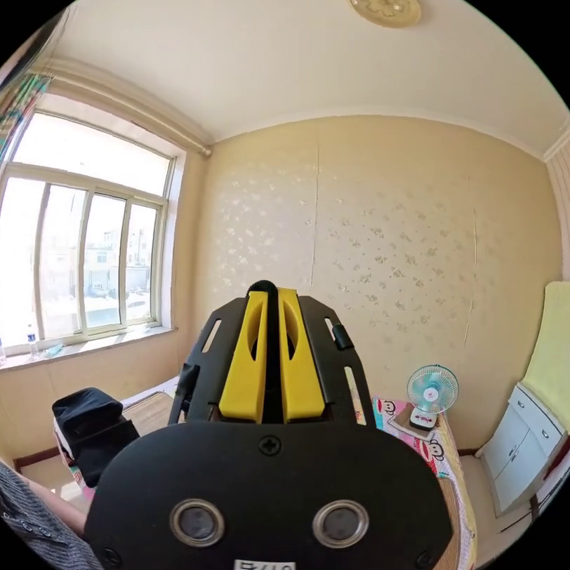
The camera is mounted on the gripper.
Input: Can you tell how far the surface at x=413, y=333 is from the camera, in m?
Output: Roughly 1.271 m from the viewpoint.
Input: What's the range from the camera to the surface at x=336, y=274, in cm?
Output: Estimated at 155.0 cm.
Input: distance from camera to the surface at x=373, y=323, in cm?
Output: Maybe 141.8 cm.
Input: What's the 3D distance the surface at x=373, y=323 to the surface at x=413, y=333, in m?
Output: About 0.316 m.
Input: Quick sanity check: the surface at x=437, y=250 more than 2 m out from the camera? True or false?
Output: false
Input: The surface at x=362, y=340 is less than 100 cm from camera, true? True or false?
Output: false
